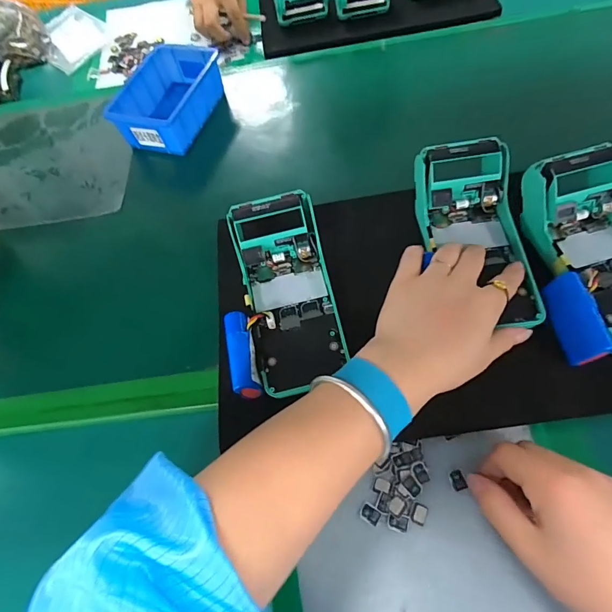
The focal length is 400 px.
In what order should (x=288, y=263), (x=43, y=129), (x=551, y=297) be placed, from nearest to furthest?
(x=551, y=297) < (x=288, y=263) < (x=43, y=129)

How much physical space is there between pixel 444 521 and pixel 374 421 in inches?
4.70

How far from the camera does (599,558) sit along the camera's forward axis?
0.709 feet

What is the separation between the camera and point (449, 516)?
299mm

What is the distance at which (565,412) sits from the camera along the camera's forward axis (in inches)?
12.20

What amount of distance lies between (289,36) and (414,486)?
2.054ft

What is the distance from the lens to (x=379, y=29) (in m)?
0.578

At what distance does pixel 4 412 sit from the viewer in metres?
0.378

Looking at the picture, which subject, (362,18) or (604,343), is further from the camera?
(362,18)

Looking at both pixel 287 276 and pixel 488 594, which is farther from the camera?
pixel 287 276

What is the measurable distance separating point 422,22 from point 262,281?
1.572 feet

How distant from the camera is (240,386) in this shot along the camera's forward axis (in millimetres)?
309

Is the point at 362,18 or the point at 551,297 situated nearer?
the point at 551,297

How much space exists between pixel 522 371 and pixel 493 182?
16.8cm

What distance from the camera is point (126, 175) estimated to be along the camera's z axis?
0.495m

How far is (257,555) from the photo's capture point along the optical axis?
0.207 meters

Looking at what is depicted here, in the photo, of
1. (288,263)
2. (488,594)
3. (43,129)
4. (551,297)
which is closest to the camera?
(488,594)

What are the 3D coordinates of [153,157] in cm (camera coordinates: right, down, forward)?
(-20.0, -19.5, 52.4)

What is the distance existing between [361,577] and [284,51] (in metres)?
0.644

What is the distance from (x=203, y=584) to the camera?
0.171 meters

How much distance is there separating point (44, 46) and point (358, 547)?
0.841 metres

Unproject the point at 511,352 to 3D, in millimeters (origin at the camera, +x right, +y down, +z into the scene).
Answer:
(163, 37, 317)

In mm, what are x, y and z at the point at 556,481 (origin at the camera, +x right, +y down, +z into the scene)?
(150, 105, 239)
